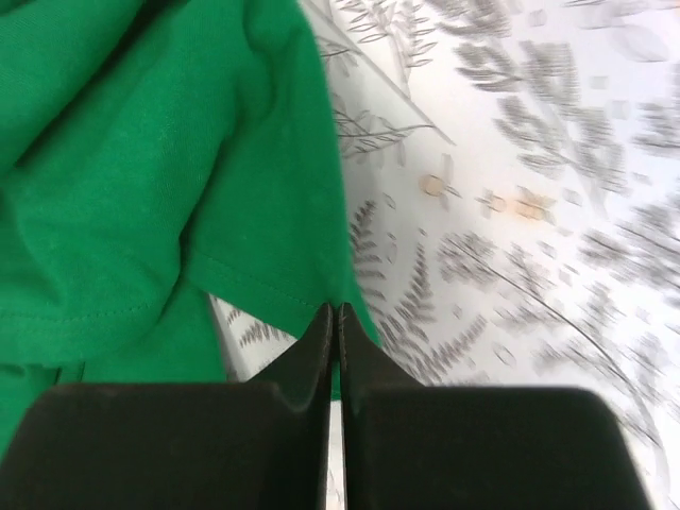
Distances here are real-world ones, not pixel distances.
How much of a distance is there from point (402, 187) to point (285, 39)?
73 millimetres

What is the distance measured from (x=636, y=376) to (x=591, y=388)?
2.0cm

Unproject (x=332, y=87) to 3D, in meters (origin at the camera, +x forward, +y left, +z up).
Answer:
(0.171, 0.003, 0.071)

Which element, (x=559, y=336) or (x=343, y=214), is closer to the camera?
(x=343, y=214)

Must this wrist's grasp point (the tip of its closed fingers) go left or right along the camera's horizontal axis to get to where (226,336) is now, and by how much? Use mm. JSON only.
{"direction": "left", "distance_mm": 53}

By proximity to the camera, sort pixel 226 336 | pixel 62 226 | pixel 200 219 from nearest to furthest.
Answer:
pixel 62 226 < pixel 200 219 < pixel 226 336

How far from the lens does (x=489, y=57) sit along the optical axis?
0.534 ft

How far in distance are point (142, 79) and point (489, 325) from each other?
172 millimetres

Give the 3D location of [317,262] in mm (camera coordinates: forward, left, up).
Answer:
(165, 9, -1)

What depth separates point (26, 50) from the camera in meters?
0.142

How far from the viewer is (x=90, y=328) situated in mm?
163

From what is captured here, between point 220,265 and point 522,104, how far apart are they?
14.0 cm

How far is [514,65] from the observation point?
16.2 centimetres

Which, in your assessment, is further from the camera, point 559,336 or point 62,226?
point 559,336

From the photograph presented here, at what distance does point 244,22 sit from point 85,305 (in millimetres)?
124

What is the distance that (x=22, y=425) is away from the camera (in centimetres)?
3.3

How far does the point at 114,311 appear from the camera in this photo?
0.539 feet

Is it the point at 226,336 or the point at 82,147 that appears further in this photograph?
the point at 226,336

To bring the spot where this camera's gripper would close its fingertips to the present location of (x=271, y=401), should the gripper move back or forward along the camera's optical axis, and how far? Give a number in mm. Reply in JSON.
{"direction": "back", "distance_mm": 112}

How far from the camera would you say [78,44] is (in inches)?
5.70

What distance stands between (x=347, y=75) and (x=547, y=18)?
0.259 feet

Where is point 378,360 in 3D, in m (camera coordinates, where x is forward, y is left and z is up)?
(0.092, -0.008, -0.022)

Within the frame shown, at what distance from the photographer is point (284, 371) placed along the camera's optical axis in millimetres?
86

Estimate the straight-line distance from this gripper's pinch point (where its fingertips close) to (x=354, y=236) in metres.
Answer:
0.046

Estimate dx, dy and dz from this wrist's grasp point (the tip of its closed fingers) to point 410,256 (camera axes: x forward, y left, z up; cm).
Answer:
(3.4, -3.2, 2.0)

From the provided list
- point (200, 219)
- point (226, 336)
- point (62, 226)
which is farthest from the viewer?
point (226, 336)

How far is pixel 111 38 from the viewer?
15.1 cm
